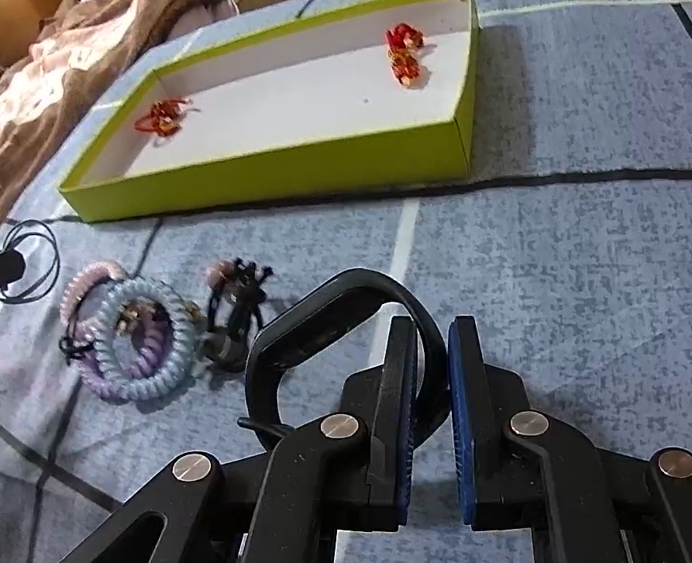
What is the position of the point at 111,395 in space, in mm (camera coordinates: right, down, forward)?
(-113, 57, 204)

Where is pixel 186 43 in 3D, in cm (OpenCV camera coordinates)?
(-19.3, -26.0, 47.7)

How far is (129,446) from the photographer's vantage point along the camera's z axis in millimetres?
187

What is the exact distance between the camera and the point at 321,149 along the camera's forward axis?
0.660 feet

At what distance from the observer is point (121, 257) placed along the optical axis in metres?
0.269

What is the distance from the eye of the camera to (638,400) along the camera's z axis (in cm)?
12.1

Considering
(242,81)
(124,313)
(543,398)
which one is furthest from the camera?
(242,81)

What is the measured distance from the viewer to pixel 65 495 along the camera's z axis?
0.181 m

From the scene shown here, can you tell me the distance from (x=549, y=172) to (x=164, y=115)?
0.963 ft

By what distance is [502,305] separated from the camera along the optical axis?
160 mm

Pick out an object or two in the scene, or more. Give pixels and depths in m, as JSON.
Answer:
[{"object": "black wristband", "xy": [331, 312], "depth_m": 0.142}, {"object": "blue checked cloth", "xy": [625, 250], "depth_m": 0.149}]

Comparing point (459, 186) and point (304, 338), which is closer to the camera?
point (304, 338)

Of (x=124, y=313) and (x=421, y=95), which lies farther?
(x=421, y=95)

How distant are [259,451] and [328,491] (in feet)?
0.339

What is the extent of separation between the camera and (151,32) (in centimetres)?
76.0

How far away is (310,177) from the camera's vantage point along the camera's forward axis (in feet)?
0.714

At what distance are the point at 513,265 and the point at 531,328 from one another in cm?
2.7

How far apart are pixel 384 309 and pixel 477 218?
0.053 metres
